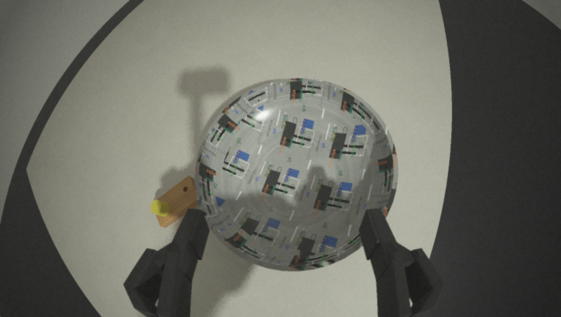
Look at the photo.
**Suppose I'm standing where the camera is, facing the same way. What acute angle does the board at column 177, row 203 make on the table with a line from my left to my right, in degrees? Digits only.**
34

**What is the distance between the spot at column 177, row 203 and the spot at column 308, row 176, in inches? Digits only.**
5.6

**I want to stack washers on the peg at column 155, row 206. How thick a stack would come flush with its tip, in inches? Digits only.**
0.6

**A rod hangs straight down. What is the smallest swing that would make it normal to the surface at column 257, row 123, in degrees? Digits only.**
37

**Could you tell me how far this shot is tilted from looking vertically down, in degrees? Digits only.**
24

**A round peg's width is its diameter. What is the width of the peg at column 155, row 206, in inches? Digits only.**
0.6

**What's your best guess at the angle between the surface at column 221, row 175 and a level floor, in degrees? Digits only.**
43

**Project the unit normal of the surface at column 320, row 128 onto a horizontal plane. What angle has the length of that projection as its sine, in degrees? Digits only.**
29

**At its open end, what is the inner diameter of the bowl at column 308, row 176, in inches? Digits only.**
6.6

